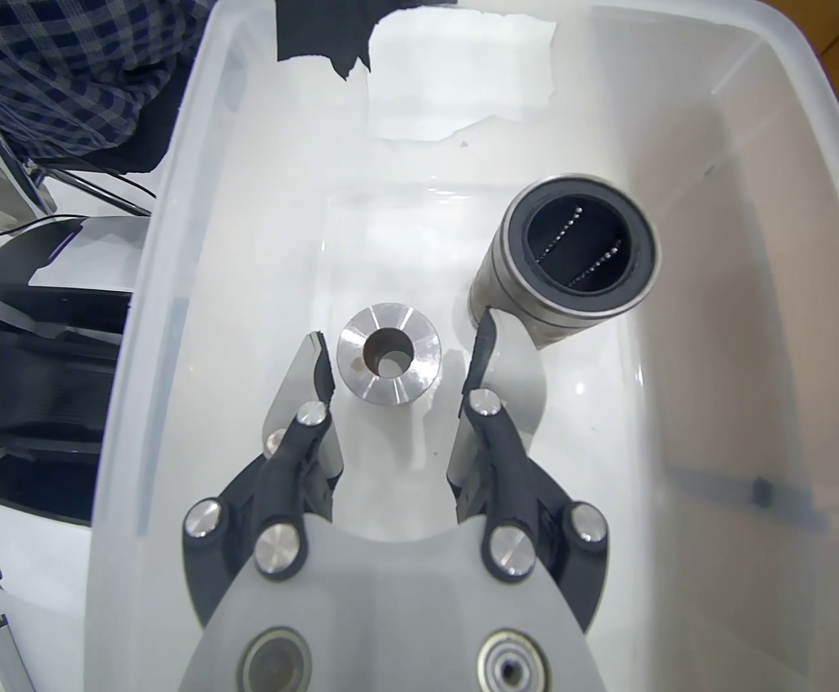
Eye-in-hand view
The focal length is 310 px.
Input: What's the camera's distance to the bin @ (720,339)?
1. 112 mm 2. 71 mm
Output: 1
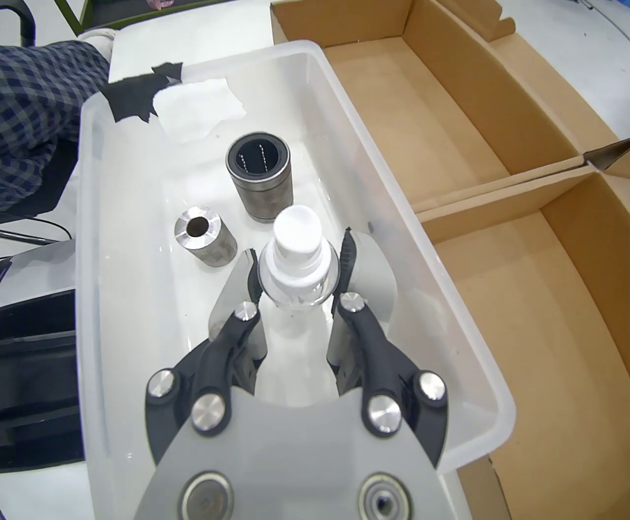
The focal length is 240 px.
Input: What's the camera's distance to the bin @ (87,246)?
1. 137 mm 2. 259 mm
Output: 1
